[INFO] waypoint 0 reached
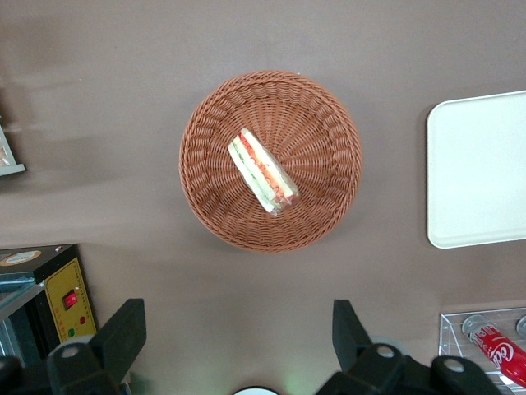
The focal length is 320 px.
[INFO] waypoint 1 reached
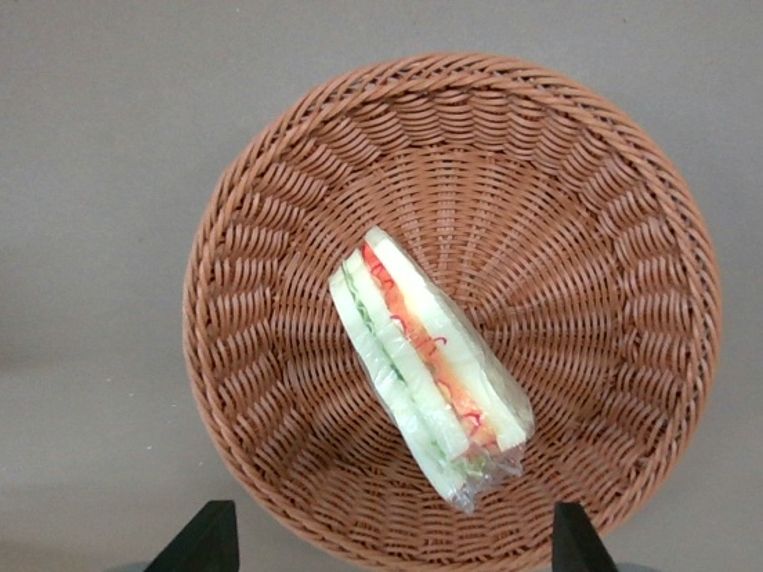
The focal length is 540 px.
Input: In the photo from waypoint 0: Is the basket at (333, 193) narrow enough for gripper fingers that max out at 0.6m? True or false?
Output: true
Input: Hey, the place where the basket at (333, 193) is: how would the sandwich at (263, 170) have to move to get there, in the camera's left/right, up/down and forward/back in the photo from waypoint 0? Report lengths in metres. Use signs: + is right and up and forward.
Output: (0.119, -0.032, 0.075)
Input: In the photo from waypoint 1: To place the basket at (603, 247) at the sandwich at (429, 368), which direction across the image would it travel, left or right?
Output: left
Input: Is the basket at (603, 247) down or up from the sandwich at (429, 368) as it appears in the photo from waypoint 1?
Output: up
